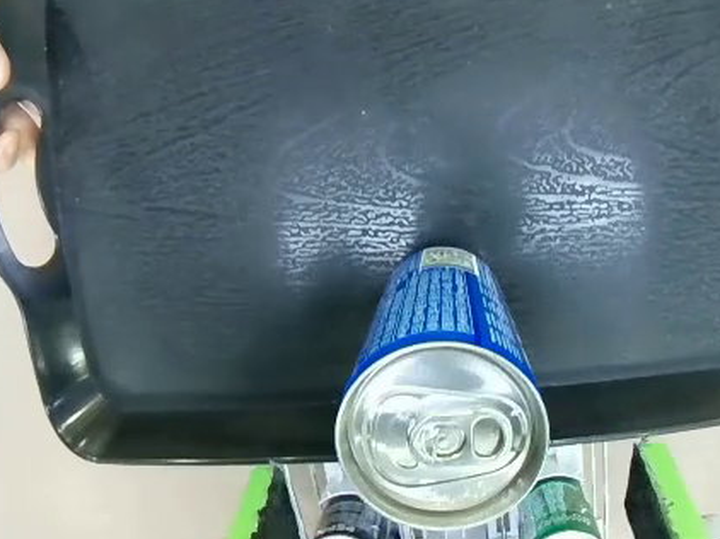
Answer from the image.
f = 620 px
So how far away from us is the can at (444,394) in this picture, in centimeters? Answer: ~13.6 centimeters.
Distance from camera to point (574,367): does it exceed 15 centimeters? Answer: Yes.
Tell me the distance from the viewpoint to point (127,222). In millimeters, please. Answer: ~294 millimeters.
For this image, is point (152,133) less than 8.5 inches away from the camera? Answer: No.
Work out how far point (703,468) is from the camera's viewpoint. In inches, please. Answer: ~18.0 inches.
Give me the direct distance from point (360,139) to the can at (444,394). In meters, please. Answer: ~0.159 meters.
